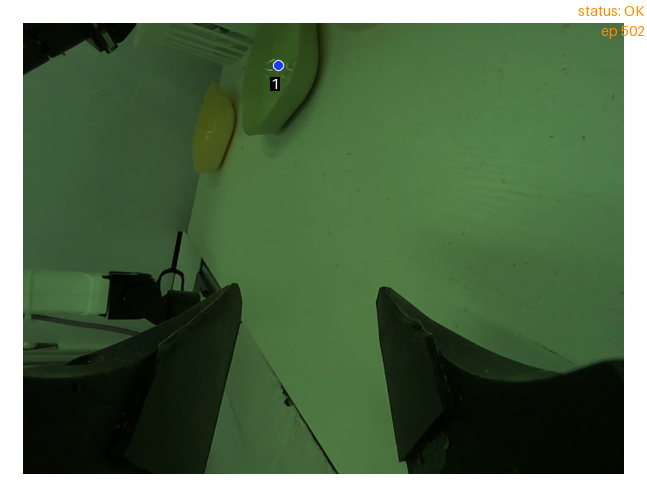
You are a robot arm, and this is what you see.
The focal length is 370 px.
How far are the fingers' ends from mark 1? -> Roughly 393 mm.
